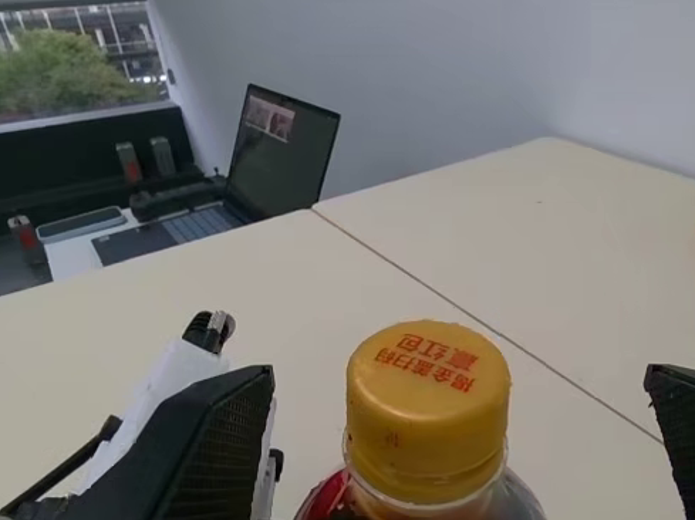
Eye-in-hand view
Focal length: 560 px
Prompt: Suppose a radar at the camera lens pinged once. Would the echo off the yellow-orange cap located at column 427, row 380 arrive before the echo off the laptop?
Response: yes

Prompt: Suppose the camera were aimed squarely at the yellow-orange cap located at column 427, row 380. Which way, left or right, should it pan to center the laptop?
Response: left

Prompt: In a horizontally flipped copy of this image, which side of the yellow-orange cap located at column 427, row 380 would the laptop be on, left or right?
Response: right

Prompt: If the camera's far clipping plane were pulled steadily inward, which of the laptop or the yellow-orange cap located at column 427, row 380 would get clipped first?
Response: the laptop

